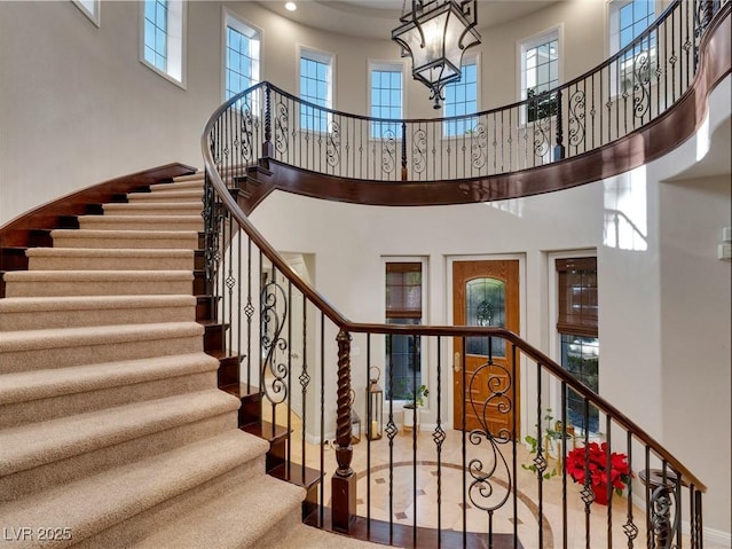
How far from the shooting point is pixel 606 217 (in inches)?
151

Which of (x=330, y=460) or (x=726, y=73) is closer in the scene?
(x=726, y=73)

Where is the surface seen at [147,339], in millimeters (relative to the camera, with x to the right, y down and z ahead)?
(-1148, 342, 2072)

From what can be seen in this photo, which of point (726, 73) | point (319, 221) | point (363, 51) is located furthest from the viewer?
point (363, 51)

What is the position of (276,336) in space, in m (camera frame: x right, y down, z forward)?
(-0.44, 0.31, 1.95)

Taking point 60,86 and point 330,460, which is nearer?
point 60,86

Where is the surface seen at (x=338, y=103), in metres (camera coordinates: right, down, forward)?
(-0.45, -2.79, 6.45)

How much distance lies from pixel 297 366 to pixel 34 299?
3.92m

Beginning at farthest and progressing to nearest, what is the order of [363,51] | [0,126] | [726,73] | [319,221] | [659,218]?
[363,51] > [319,221] > [659,218] > [0,126] > [726,73]

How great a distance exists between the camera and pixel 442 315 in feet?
17.4

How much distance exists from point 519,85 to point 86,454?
260 inches

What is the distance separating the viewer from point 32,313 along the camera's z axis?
6.62 feet

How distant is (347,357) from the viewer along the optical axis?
183 cm

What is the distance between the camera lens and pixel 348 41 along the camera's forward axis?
6472mm

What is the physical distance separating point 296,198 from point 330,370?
2201 mm

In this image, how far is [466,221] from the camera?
5.06m

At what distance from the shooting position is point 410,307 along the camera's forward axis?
5544 mm

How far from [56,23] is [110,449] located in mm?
3515

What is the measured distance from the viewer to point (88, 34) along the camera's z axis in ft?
11.7

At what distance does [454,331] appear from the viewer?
66.5 inches

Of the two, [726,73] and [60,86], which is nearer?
[726,73]

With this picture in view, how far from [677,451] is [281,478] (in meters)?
2.98

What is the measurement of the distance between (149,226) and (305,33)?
4592 millimetres
